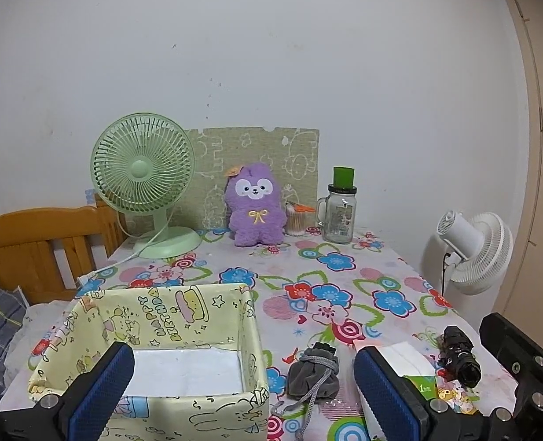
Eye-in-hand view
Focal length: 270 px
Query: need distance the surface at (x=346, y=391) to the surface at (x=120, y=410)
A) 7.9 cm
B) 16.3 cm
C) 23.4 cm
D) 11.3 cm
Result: C
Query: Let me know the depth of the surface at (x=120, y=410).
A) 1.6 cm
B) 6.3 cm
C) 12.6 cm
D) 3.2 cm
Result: C
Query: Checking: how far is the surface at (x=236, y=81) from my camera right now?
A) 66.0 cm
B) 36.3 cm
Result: A
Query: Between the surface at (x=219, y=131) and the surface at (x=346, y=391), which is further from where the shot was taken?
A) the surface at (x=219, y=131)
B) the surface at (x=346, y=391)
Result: A
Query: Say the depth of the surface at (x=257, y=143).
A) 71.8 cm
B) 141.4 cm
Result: A
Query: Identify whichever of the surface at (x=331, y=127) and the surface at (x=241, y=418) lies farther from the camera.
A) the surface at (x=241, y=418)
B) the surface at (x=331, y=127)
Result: B
